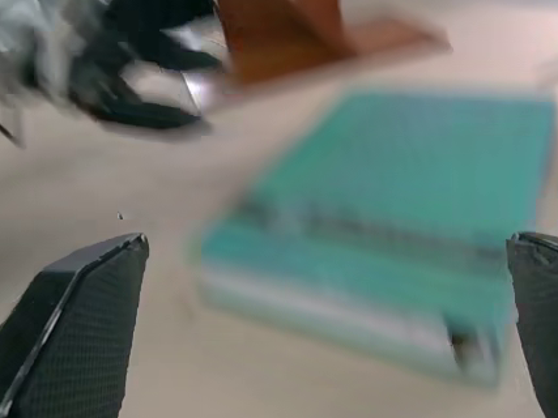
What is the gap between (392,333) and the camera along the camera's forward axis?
0.692 feet

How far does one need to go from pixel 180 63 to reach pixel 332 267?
191mm

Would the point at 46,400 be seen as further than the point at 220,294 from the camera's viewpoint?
No

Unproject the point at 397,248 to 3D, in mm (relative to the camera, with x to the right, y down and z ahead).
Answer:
(55, 18, 239)

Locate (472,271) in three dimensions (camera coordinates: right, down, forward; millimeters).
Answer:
(82, 26, 218)

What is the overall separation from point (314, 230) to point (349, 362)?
69 mm

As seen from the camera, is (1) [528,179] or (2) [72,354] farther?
(1) [528,179]

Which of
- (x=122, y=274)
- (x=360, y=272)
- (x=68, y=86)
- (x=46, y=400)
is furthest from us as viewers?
(x=68, y=86)

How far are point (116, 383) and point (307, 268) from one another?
16.3 cm

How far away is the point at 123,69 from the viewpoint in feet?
1.10

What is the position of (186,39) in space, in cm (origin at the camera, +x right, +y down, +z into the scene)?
(-6.4, -11.6, 35.0)

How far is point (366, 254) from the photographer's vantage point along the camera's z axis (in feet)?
0.79

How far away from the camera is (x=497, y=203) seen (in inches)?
9.97

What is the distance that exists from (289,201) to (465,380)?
0.13 metres

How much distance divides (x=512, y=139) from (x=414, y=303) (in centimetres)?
14.8

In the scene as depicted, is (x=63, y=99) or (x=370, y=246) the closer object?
(x=370, y=246)

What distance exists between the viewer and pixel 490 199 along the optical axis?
0.844ft

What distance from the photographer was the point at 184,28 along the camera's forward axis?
34.5 cm

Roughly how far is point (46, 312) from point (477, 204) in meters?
0.23

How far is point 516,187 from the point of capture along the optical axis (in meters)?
0.26

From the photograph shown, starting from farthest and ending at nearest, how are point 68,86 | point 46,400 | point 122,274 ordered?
point 68,86
point 122,274
point 46,400

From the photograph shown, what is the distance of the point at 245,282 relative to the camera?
0.24 m

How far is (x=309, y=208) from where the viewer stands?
28.3cm
